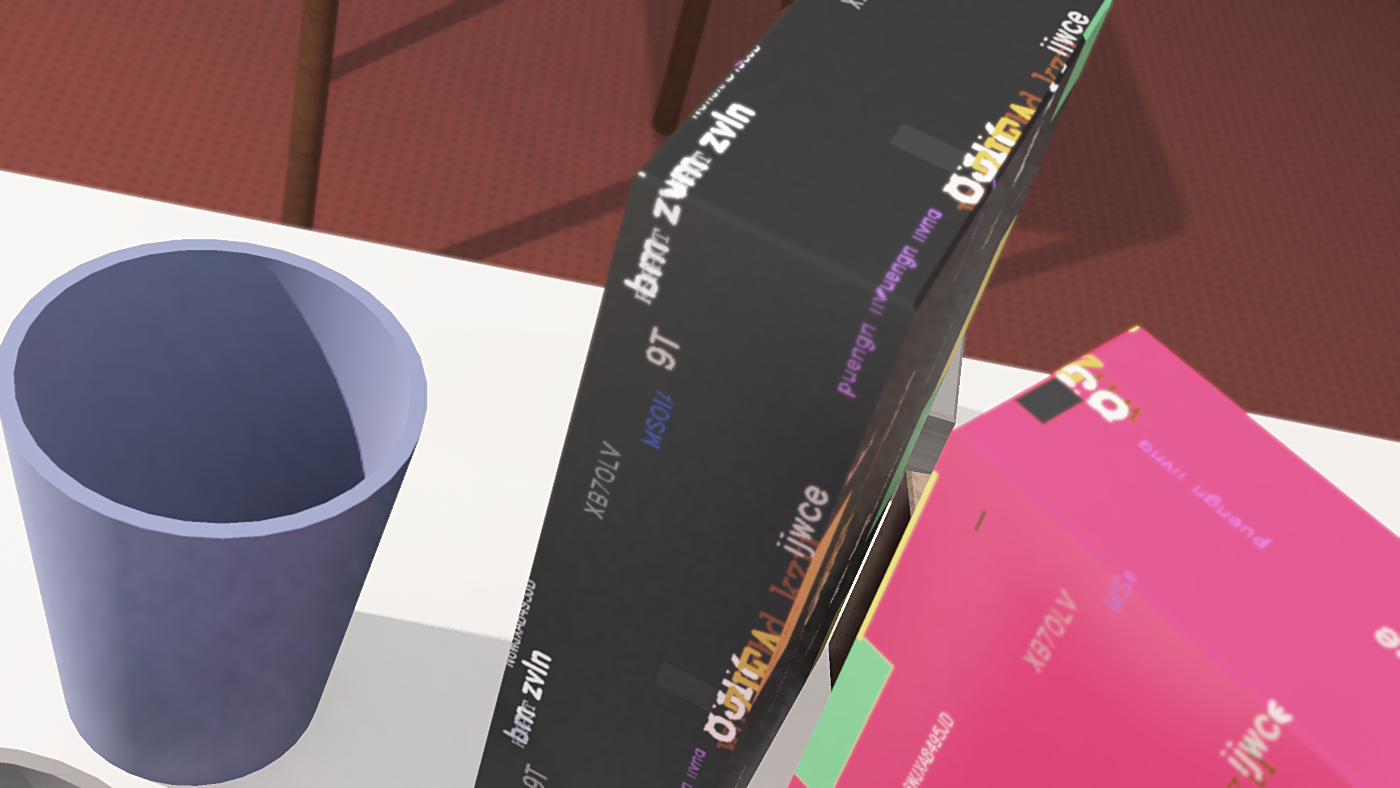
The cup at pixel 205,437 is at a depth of 14.5 inches.
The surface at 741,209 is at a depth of 9.4 inches.
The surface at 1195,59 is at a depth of 97.7 inches.
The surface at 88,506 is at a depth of 11.6 inches.
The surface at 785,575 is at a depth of 10.6 inches.
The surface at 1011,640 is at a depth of 8.9 inches.
